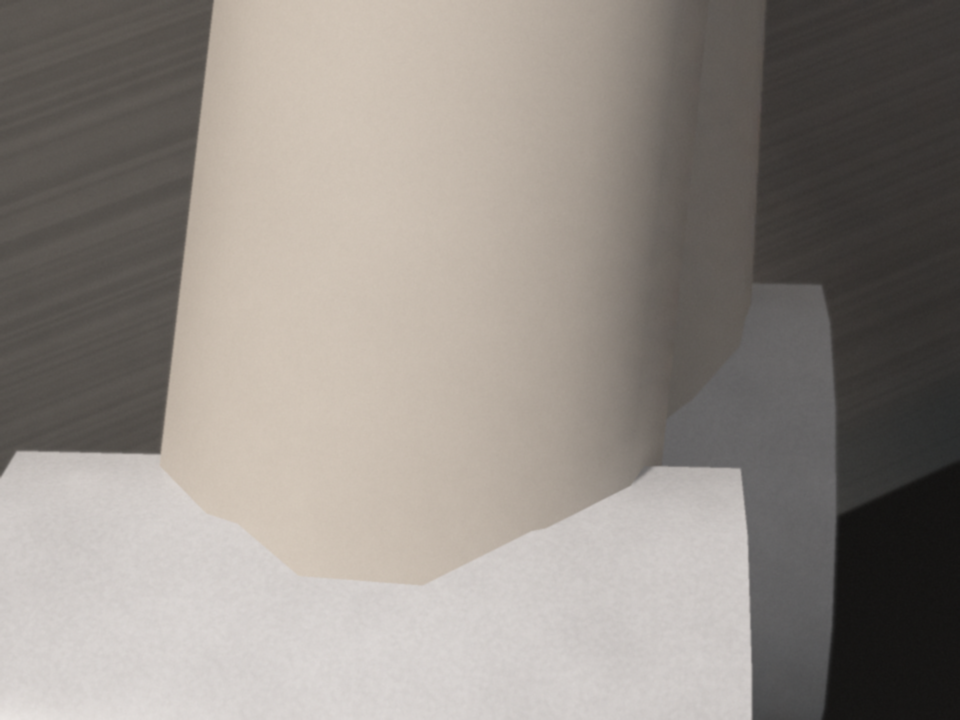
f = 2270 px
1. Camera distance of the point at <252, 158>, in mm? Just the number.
317
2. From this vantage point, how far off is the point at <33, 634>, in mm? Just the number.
300
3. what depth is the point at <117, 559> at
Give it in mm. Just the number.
308
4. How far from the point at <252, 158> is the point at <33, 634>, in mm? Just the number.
72
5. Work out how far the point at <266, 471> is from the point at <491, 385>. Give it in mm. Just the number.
33
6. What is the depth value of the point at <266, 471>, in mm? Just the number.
310
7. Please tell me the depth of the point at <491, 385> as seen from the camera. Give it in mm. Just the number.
308
